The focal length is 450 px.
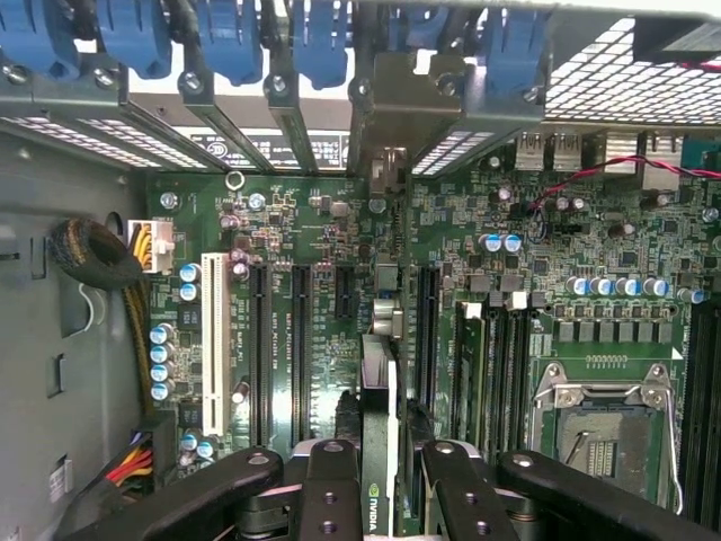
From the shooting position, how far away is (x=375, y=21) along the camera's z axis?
0.096 metres

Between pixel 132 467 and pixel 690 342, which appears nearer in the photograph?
pixel 132 467

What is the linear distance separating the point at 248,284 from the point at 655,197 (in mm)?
205

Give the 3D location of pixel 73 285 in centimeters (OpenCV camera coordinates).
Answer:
(-10.8, 0.4, 16.6)

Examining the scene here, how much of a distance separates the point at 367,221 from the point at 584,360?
132 mm

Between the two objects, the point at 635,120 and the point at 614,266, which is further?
the point at 614,266

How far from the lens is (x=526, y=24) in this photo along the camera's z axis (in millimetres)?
90

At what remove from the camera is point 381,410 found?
0.449 ft

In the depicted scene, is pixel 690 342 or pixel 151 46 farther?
pixel 690 342

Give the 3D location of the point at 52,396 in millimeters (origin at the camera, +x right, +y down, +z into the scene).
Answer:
(-109, 43, 156)

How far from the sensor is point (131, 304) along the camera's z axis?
205mm

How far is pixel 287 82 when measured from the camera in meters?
0.104

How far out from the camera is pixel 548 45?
0.099 m

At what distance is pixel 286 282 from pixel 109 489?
11.2cm

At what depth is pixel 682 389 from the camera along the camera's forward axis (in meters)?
0.231

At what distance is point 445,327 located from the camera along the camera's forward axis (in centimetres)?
22.2

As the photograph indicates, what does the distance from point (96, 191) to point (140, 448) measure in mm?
112

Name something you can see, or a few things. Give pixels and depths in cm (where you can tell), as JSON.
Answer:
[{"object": "gpu", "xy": [377, 383]}, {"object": "motherboard", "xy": [327, 225], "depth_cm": 21.7}]
